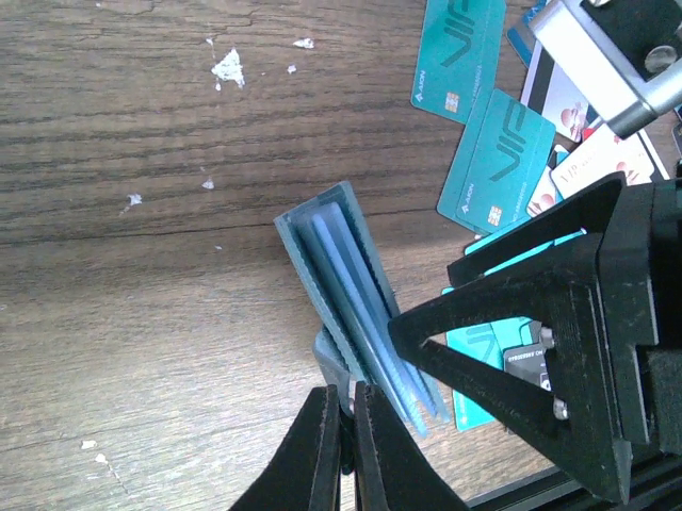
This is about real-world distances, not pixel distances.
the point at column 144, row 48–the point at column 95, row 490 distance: 200 millimeters
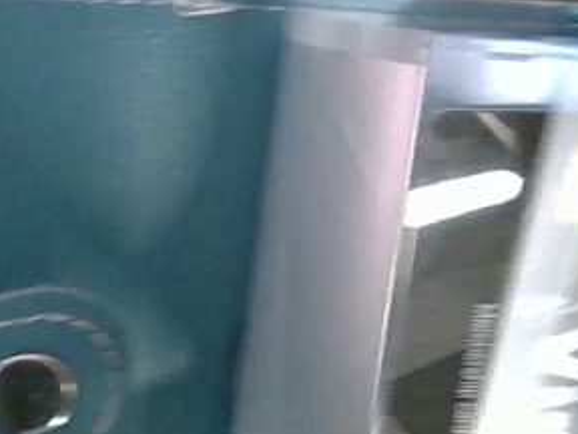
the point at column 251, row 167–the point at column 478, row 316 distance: 41 millimeters
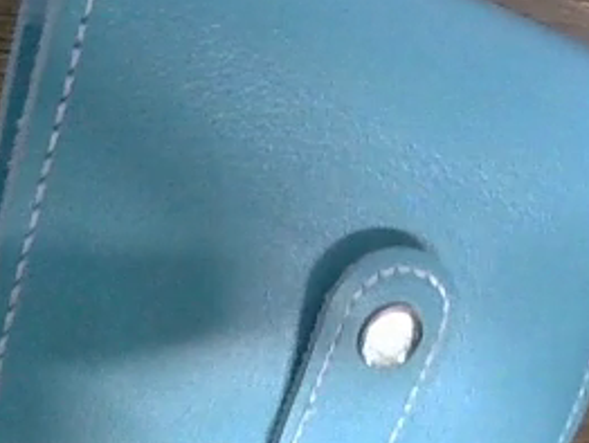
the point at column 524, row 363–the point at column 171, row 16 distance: 80 millimeters
